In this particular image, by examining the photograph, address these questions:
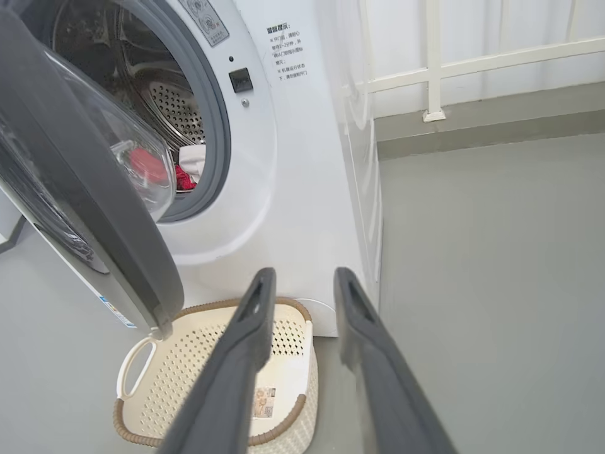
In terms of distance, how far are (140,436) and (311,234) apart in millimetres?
341

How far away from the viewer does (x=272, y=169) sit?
373 millimetres

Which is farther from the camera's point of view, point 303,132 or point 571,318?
point 571,318

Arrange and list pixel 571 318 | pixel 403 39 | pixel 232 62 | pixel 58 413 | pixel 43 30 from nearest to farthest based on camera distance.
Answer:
pixel 232 62
pixel 43 30
pixel 571 318
pixel 58 413
pixel 403 39

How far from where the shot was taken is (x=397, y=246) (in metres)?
0.727

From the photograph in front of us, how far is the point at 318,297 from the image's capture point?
1.631 ft

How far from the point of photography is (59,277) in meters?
0.995

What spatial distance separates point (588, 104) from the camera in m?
0.864

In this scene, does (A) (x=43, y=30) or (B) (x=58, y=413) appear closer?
(A) (x=43, y=30)

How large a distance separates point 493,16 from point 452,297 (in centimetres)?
85.0

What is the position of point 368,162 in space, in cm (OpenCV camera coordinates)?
(11.3, -11.1, 53.7)

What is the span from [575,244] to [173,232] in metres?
0.749

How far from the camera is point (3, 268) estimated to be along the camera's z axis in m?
1.162

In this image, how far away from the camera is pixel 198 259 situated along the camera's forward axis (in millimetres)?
505

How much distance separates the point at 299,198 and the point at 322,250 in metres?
0.088

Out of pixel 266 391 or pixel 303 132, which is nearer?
pixel 303 132

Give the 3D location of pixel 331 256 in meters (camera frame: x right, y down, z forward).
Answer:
(0.041, 0.043, 0.432)

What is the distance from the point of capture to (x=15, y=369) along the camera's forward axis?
72.0 centimetres

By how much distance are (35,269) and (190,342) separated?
0.935 meters

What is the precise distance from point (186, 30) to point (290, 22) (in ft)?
0.372

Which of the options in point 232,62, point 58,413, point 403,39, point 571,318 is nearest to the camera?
point 232,62

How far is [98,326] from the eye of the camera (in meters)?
0.767

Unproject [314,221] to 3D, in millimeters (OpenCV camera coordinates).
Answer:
(16, -6, 400)
